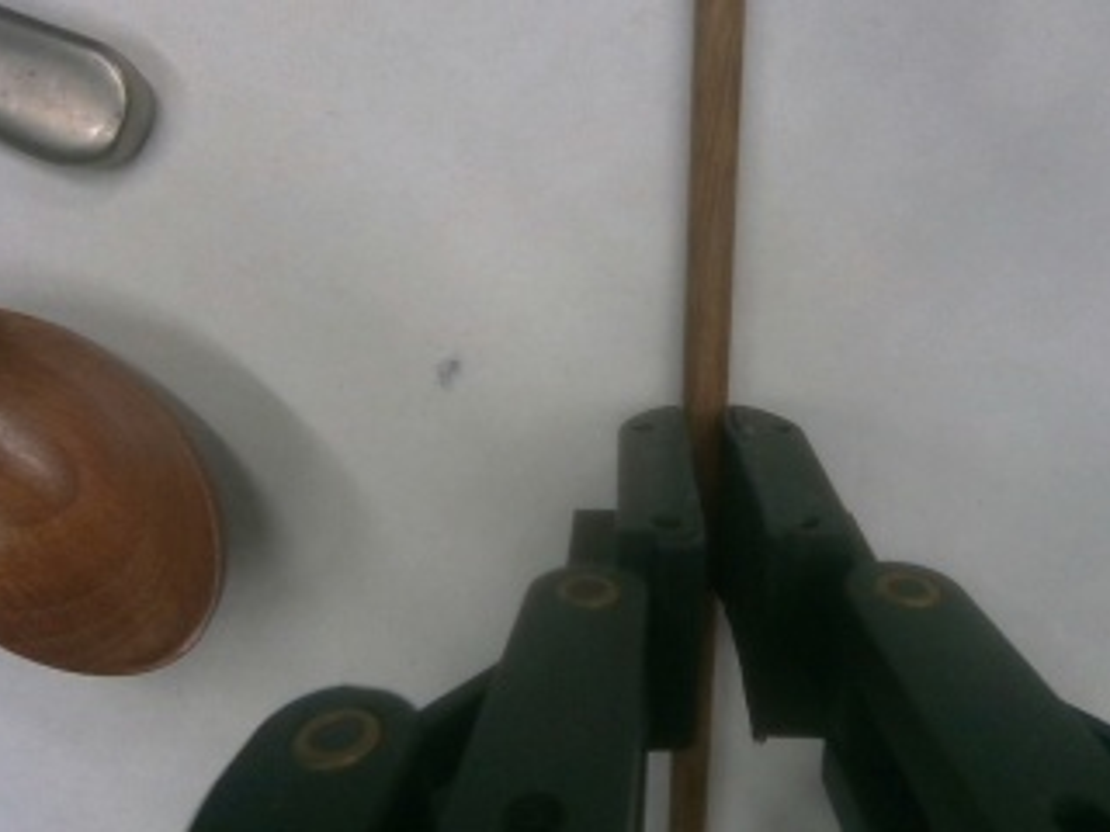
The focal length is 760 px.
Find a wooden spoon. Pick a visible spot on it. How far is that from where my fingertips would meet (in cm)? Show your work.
Where the fingertips would meet: pixel (693, 460), depth ≈ 11.2 cm
Wooden spoon: pixel (46, 497), depth ≈ 9.2 cm
Ahead = object depth − fingertip depth = 9.2 − 11.2 = -2.0 cm
Right of the fingertips ≈ -8.1 cm
Down from the fingertips ≈ 0.3 cm
Distance = √(ahead² + right² + down²) = √((-2.0)² + (-8.1)² + 0.3²) = 8.3 cm
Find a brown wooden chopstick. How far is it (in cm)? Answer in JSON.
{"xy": [709, 209], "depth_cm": 10.4}
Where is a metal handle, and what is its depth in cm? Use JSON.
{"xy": [32, 81], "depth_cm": 10.5}
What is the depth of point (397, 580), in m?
0.113
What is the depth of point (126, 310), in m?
0.110
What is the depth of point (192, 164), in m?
0.108
